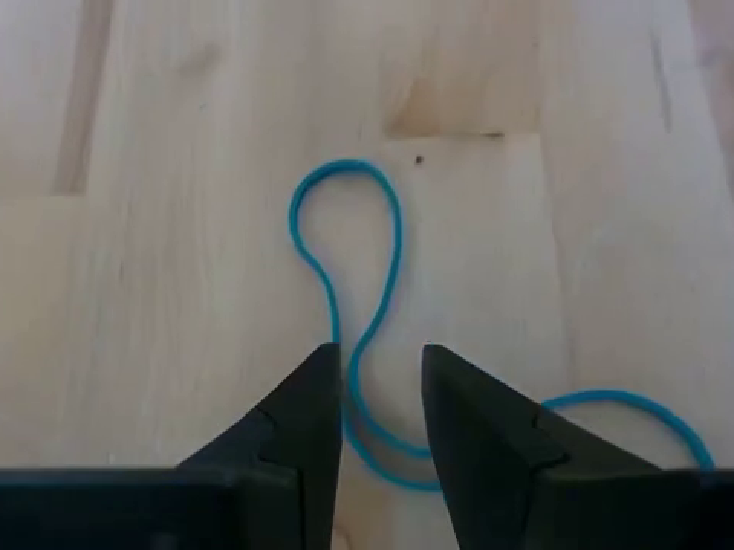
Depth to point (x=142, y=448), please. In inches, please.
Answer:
4.7 in.
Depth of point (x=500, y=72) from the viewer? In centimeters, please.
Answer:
14.6 cm.
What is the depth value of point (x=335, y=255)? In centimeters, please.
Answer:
13.2 cm.
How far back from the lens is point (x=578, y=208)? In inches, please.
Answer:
5.2 in.
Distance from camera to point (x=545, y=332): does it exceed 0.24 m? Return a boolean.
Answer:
False
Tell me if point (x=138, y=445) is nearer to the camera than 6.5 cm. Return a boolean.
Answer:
False
